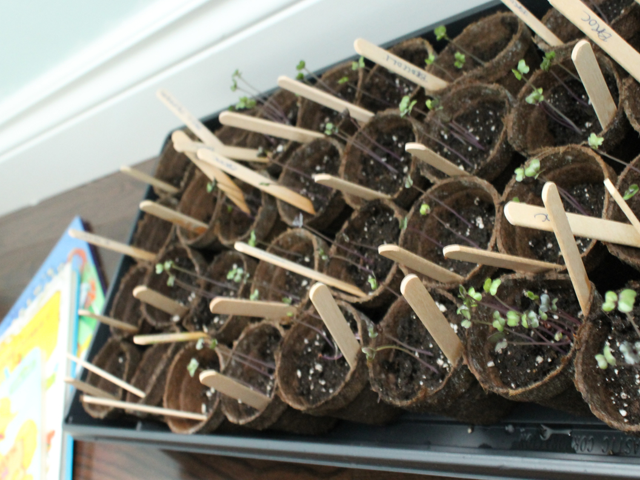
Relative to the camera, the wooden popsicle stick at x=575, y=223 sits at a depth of 40 cm.
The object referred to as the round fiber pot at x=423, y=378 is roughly 10 cm long.
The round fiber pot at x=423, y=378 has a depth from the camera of 51 cm.
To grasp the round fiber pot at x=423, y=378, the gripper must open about 7 cm.
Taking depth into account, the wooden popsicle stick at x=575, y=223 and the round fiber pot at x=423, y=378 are 16 cm apart.
